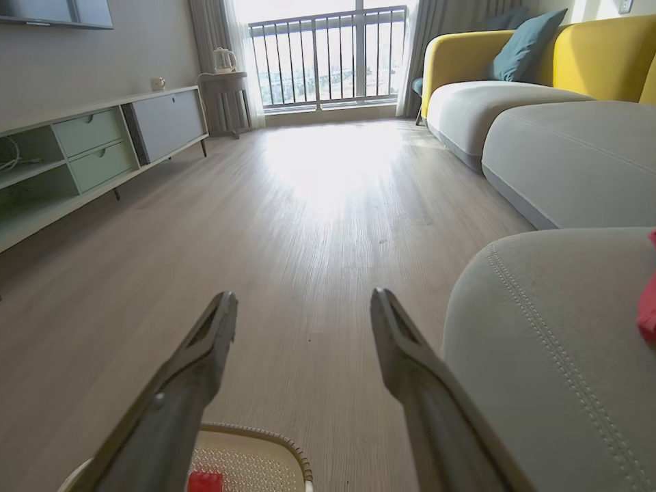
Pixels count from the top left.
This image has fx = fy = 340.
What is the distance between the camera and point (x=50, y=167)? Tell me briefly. Depth: 121 cm.
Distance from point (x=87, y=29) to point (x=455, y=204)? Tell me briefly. That's roughly 227 cm.
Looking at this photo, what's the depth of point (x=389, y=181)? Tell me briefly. About 173 cm.
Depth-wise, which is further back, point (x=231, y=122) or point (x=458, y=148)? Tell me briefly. Point (x=231, y=122) sits farther back.
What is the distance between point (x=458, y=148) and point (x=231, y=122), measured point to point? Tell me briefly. My estimate is 225 cm.
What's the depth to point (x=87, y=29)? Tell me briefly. 183 cm from the camera.
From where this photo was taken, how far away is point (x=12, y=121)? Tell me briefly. 115 cm or so.
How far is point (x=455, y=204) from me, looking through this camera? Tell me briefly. Roughly 142 cm from the viewpoint.
